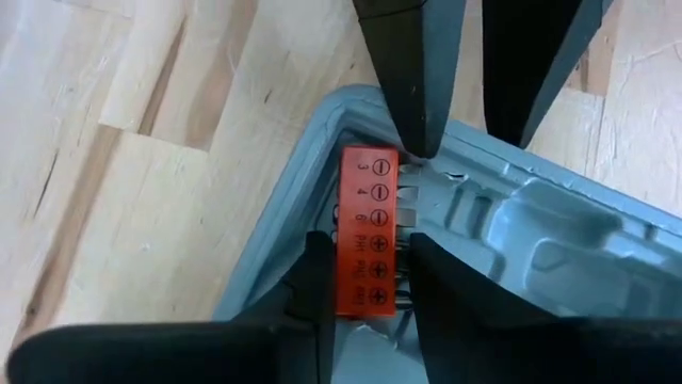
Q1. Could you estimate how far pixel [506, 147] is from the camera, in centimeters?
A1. It's roughly 10 centimeters from the lens.

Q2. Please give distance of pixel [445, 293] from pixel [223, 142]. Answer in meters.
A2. Close to 0.08 meters.

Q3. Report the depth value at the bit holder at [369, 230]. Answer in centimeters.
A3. I'd say 10 centimeters.

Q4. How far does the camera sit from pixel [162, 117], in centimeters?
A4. Estimated at 12 centimeters.

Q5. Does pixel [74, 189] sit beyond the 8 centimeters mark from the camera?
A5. yep

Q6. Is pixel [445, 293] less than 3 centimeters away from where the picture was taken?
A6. nope

